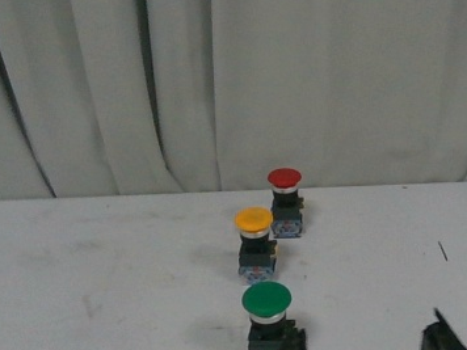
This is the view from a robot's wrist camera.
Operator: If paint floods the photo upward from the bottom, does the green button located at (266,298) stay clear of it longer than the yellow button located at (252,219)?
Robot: no
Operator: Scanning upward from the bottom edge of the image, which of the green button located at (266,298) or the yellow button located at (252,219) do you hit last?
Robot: the yellow button
